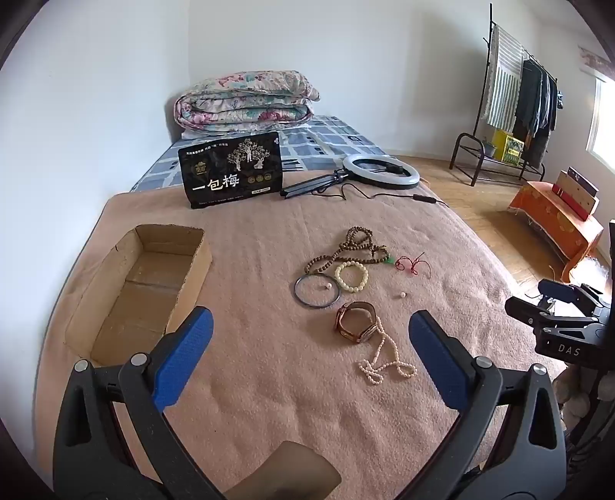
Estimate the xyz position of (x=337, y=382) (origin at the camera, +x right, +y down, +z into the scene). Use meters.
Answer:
(0.035, 0.167, 0.248)

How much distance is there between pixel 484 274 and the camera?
1.288 feet

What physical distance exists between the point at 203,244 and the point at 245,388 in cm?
21.5

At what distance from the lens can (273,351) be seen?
0.277m

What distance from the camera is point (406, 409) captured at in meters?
0.217

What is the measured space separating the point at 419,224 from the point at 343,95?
1.423m

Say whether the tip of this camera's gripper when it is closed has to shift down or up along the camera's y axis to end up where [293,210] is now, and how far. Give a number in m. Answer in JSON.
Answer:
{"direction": "up", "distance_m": 0.105}

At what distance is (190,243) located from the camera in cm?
37.4

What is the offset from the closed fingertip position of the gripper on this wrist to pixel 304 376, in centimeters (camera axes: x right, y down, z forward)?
(-0.5, 12.6, 12.3)

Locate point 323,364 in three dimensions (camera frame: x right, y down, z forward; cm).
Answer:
(1.8, 15.1, 26.7)

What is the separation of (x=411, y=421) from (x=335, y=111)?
1796mm

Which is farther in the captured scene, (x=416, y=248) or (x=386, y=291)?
(x=416, y=248)

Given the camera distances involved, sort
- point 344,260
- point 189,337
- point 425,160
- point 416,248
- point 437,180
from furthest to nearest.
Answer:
point 425,160, point 437,180, point 416,248, point 344,260, point 189,337

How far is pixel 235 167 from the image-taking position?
51.1 cm

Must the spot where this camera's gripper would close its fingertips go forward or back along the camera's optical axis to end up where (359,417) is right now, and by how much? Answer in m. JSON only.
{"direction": "forward", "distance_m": 0.082}

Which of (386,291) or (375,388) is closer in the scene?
(375,388)

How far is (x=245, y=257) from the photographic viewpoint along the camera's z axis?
1.323 ft

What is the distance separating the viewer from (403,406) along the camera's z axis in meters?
0.220

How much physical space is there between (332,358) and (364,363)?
42 millimetres

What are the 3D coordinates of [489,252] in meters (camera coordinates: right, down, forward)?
(0.438, 0.023, 0.453)

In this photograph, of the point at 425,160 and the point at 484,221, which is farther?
the point at 425,160

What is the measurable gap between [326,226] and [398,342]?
0.271m

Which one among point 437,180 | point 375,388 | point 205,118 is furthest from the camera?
point 437,180

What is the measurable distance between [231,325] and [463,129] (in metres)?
2.490

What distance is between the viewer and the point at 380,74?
4.595 ft

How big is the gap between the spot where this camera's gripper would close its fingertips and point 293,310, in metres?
0.206

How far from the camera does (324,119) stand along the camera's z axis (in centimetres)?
141.1
